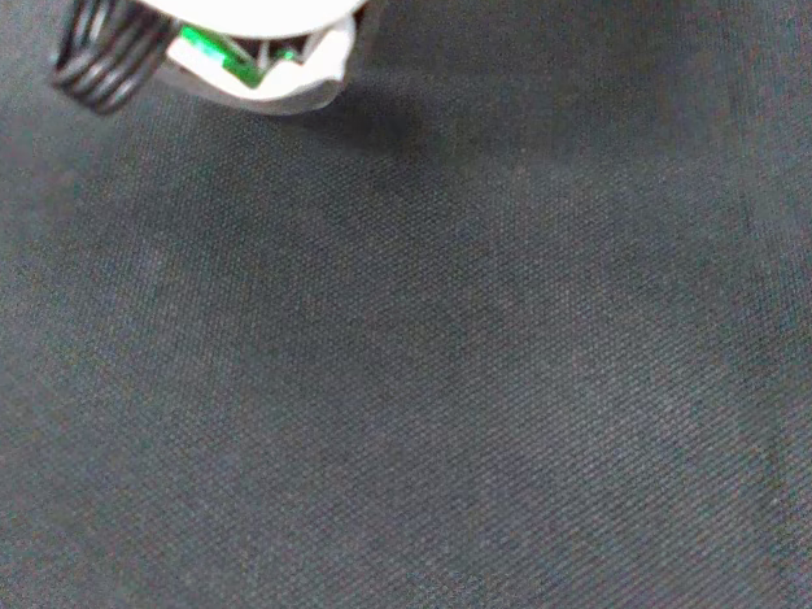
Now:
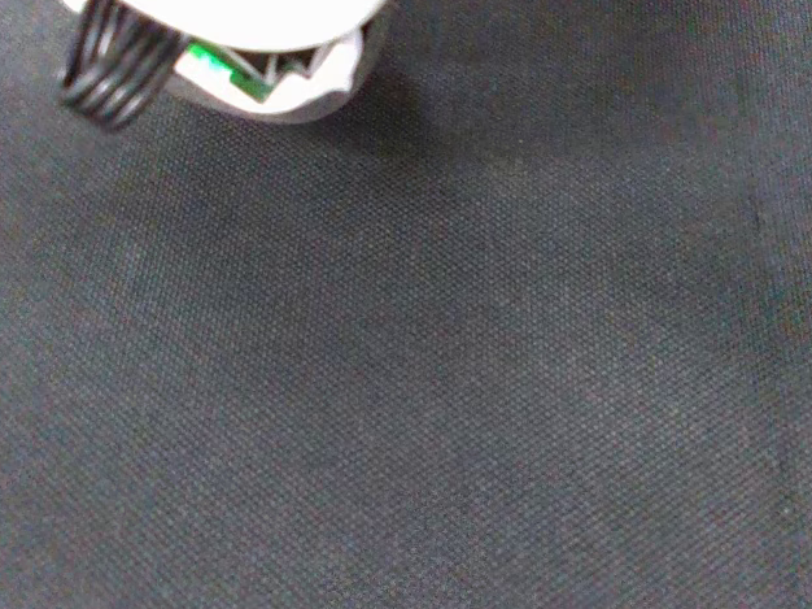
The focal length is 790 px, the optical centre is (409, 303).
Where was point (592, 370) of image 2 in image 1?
[591, 369]
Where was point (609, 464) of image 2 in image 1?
[607, 457]
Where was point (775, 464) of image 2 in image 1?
[764, 456]
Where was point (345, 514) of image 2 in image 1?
[358, 506]
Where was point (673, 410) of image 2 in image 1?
[668, 407]
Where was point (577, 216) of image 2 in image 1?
[577, 222]
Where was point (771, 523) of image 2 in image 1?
[760, 513]
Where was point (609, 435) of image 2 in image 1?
[607, 430]
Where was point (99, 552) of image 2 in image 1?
[126, 542]
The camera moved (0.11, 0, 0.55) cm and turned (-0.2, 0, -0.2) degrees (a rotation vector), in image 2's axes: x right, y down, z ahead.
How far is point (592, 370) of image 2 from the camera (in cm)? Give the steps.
Same point in image 1: (591, 369)
Lens distortion: small
With the camera's turn undone = (591, 369) rotated by (0.2, 0, 0.2) degrees = (591, 367)
Disparity in y = 367 - 370 = -3 px, too small to triangulate
Depth by eye ≈ 10.4 cm
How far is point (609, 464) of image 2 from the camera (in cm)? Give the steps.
Same point in image 1: (607, 457)
Lens distortion: small
With the camera's turn undone = (607, 457) rotated by (0.2, 0, 0.2) degrees = (606, 455)
Disparity in y = 455 - 464 = -9 px, too small to triangulate
Depth by eye ≈ 9.9 cm
